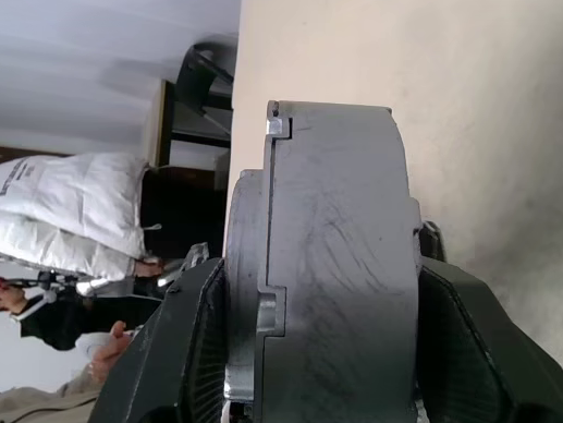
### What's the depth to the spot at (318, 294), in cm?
7.5 centimetres or so.

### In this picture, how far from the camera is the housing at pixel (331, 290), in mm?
Around 75 millimetres.

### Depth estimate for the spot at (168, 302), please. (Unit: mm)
It's 76 millimetres away.

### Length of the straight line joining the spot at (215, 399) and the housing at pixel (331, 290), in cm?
That's roughly 2.9 centimetres.

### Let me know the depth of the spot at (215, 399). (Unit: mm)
Looks like 75 millimetres.

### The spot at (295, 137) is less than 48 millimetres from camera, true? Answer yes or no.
no

